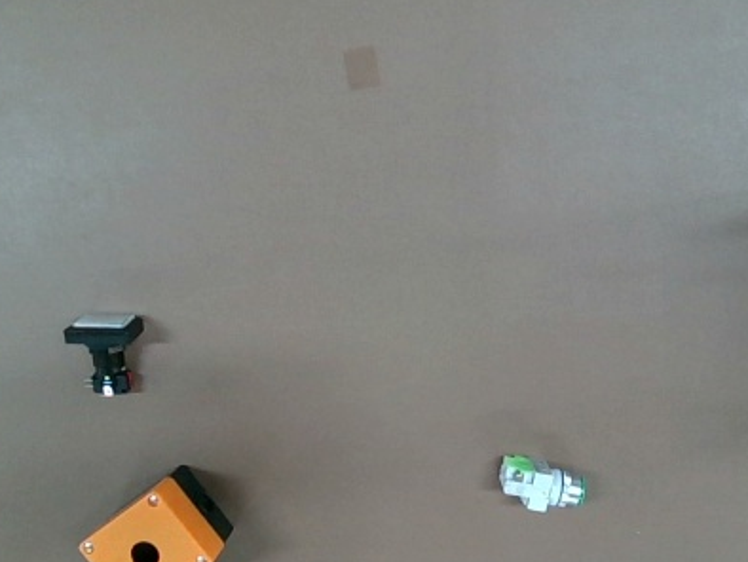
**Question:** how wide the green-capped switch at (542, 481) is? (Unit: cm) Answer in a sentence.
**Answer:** The real width of the green-capped switch at (542, 481) is roughly 3.6cm.

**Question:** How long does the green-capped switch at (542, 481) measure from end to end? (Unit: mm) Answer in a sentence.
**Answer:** The maximum extent of the green-capped switch at (542, 481) is roughly 69mm.

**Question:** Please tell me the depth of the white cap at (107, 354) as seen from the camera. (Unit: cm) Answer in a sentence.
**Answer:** From the lens, the white cap at (107, 354) is about 56.4cm away.

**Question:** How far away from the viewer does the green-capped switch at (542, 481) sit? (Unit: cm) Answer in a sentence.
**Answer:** The green-capped switch at (542, 481) lies at roughly 55.2cm from the camera.

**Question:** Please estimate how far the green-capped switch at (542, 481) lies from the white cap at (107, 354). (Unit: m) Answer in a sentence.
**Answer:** The direct distance between the green-capped switch at (542, 481) and the white cap at (107, 354) works out to 0.345m.

